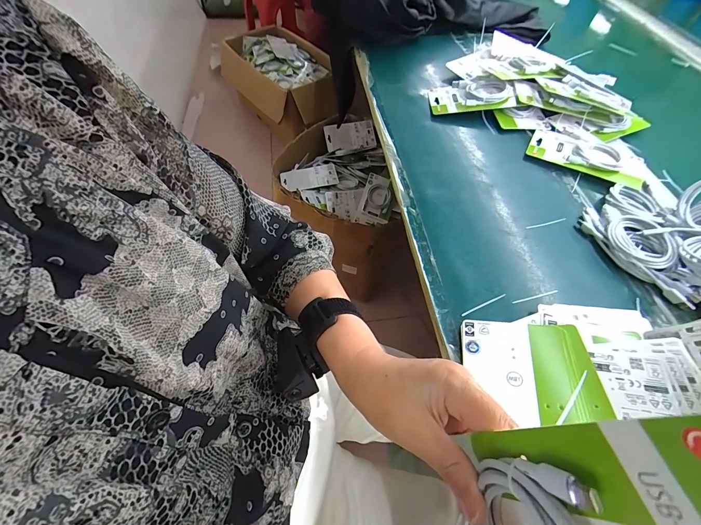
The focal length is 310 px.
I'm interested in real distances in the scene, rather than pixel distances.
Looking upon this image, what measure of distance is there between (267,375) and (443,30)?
3.176 feet

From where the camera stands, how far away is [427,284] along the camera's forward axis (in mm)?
401

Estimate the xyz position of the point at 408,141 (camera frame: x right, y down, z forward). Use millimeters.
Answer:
(110, -229, 585)

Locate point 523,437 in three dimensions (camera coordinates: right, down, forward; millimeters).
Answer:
(83, 84, 150)

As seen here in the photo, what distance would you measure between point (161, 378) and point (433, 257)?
0.34 m

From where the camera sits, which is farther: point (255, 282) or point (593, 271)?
point (593, 271)

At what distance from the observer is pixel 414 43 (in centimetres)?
74.8

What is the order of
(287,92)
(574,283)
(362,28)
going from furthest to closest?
(287,92) → (362,28) → (574,283)

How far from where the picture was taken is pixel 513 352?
1.102 feet

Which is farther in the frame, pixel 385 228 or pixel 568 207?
pixel 385 228

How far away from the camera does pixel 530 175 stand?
0.52m

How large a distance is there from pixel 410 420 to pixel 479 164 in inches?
18.56

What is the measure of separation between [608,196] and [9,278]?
2.205ft

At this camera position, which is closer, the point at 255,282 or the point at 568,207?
the point at 255,282

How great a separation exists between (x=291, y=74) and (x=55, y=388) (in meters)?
1.71

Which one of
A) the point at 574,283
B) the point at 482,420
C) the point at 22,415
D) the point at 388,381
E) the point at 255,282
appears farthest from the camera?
the point at 574,283

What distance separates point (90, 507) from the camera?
145 mm

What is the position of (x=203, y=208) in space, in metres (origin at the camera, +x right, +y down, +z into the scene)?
(-0.122, -0.045, 0.258)

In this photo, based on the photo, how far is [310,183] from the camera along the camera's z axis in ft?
3.22

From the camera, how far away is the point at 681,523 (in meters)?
0.09

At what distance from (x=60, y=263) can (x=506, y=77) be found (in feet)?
2.51

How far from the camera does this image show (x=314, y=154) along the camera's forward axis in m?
1.10

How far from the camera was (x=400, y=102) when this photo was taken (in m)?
0.65
